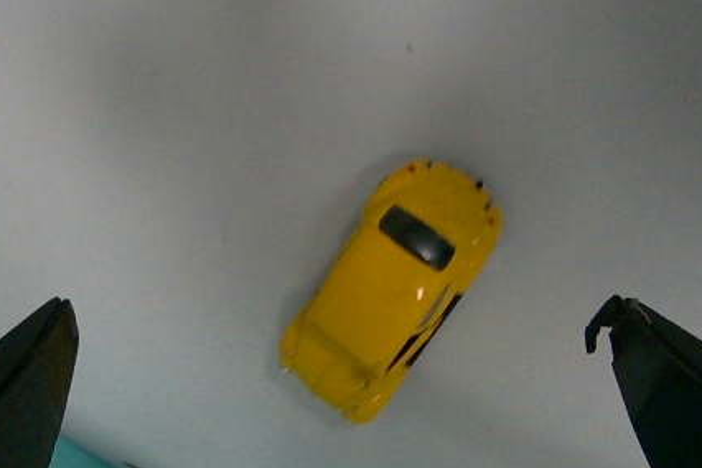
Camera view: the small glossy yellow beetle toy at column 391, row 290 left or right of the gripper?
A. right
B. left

A.

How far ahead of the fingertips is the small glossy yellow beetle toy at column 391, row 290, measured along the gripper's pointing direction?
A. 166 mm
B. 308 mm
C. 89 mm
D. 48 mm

C.

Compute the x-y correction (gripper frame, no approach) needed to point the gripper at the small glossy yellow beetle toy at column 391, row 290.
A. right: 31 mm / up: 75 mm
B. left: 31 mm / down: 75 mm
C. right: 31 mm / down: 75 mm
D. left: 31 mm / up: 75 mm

C.

